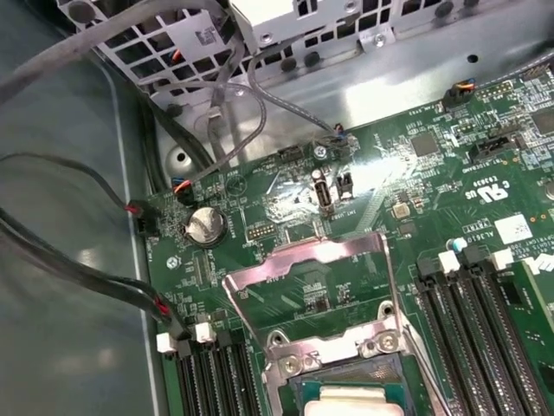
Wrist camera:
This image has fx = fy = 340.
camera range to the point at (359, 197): 6.8 inches
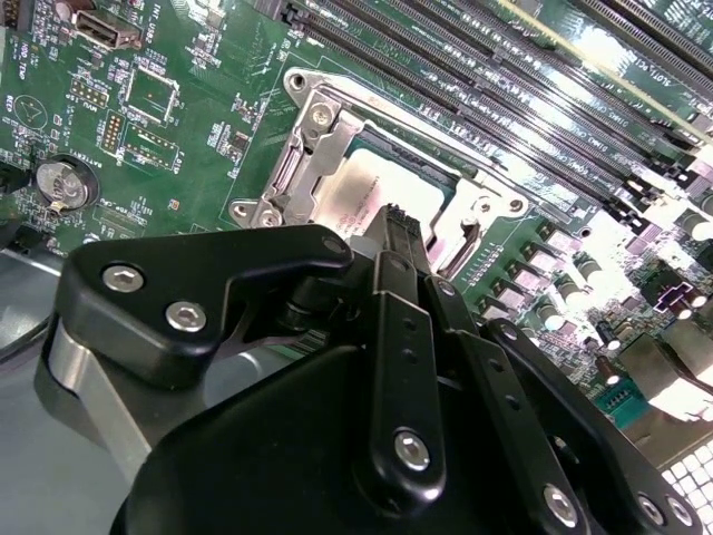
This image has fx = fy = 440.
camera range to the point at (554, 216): 6.8 inches
